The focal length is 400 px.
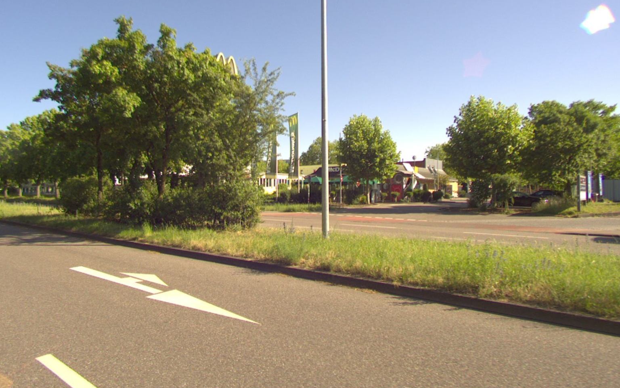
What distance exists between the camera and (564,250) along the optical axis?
688 centimetres

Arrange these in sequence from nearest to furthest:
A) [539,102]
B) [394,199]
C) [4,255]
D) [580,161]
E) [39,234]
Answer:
[4,255] < [39,234] < [580,161] < [394,199] < [539,102]

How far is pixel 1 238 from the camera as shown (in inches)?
447

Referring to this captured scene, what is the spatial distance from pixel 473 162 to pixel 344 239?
2476 cm

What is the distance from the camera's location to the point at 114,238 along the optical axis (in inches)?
411

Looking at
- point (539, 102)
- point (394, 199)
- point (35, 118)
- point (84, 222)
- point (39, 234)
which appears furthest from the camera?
point (35, 118)

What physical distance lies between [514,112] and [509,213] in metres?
7.32

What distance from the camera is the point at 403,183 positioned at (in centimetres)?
4413

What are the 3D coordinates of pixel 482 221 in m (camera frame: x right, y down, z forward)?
(9.08, 1.40, 22.20)

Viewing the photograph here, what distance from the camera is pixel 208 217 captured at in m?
12.7

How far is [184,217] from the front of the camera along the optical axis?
38.3 feet

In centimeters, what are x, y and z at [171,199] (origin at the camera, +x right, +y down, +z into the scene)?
(-446, 17, 1266)

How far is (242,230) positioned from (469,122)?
2427 cm

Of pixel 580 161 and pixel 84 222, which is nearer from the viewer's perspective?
pixel 84 222

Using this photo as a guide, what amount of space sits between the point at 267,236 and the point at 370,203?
28.8 m

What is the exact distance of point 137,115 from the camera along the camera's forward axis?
12.3 metres

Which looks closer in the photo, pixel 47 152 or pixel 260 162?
pixel 260 162

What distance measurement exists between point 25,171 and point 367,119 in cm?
6627

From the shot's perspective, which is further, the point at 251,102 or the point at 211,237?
the point at 251,102

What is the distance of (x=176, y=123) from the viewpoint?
1285 cm

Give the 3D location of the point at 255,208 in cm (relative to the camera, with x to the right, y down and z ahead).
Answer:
(-156, 41, 1145)

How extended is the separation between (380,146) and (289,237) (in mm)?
28656

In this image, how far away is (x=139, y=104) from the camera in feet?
38.5
